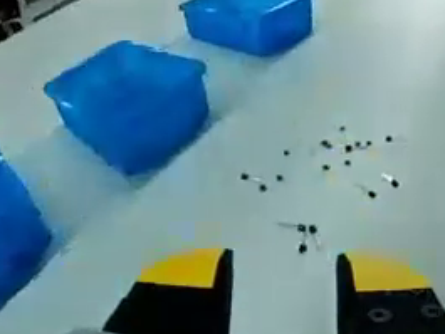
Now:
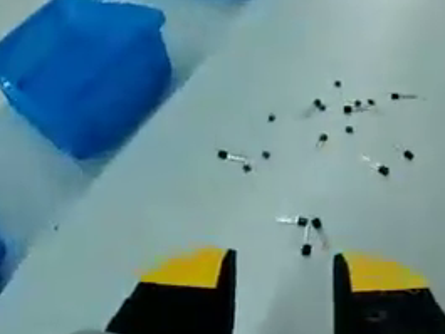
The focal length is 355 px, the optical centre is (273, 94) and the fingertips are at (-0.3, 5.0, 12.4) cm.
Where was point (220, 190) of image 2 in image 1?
[239, 205]
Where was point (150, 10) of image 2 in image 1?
[194, 62]
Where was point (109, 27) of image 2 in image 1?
[159, 72]
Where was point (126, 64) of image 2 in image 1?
[172, 102]
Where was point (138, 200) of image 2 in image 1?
[172, 208]
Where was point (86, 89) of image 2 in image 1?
[140, 116]
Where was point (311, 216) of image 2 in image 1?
[308, 223]
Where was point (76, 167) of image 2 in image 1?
[124, 180]
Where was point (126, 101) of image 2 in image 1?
[170, 132]
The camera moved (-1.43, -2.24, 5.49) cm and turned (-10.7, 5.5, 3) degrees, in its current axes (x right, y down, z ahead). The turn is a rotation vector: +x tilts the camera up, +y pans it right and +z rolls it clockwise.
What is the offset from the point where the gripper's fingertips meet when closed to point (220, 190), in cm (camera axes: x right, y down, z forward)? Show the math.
Same point in image 1: (239, 205)
Lens distortion: small
Without the rotation = (239, 205) rotated by (10.7, -5.5, -3) degrees = (210, 139)
Disparity in y = 139 - 190 = -51 px
Pixels from centre = 139 - 94 = 45 px
Depth = (focal length * move down - pixels from centre * move ahead) / disparity = (355 * (-2.24) - 45 * 5.49) / (-51) = (-795.2 - 247.05) / (-51) = -1042.25 / (-51) = 20.4 cm
Right of the camera ≈ -3.1 cm
Down from the camera ≈ 5.7 cm
Offset = (right, down, depth) - fingertips = (-3.1, 5.7, 20.4) - (-0.3, 5.0, 12.4) = (-2.8, 0.7, 8.0) cm
Between the fingers? no
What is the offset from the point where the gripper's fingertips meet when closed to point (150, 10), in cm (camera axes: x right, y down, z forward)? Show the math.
Same point in image 1: (194, 62)
Lens distortion: too large to triangulate
Estimated depth ≈ 25.7 cm
Right of the camera ≈ -9.5 cm
Down from the camera ≈ -6.5 cm
Offset = (right, down, depth) - fingertips = (-9.5, -6.5, 25.7) - (-0.3, 5.0, 12.4) = (-9.2, -11.5, 13.3) cm
Between the fingers? no
